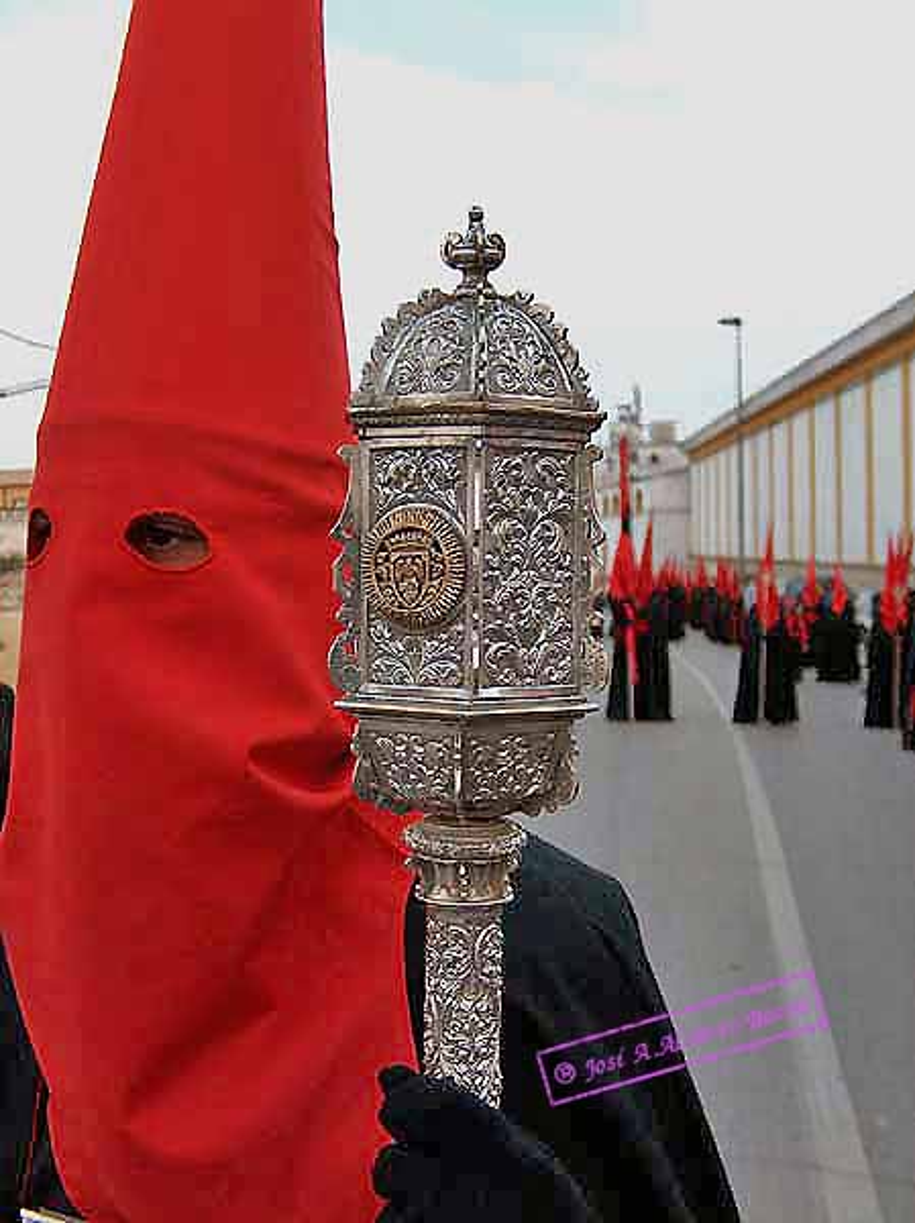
**What's the actual width across the ornate silver lantern at <465, 612>, in m?**
0.16 metres.

**What's the actual width across the silver dome of lantern at <473, 343>, in m?**
0.13 metres.

**Camera distance of the ornate silver lantern at <465, 612>, in m?**
1.54 metres.

**length the ornate silver lantern at <465, 612> please
(in m)**
0.59 metres.

**Depth to the silver dome of lantern at <473, 343>, please. (in m)**
1.54 metres.

